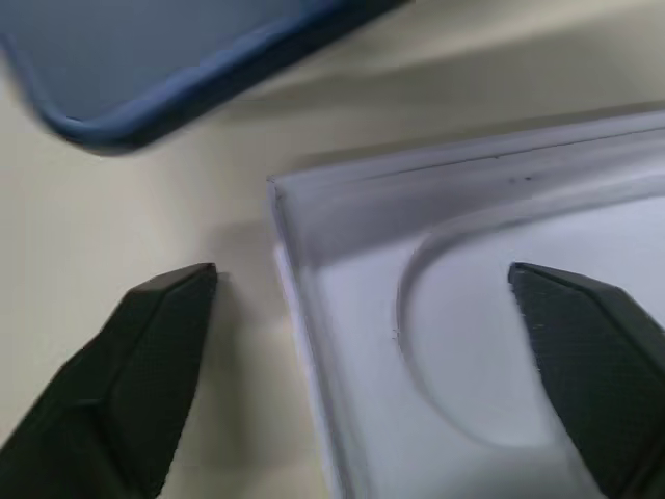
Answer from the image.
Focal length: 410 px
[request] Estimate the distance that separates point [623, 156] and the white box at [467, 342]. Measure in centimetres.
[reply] 7.4 centimetres.
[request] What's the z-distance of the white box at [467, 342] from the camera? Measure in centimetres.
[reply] 9.7 centimetres.
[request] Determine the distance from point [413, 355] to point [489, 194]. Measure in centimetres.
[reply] 4.8 centimetres.
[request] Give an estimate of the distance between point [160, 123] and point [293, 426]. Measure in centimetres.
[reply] 6.8 centimetres.
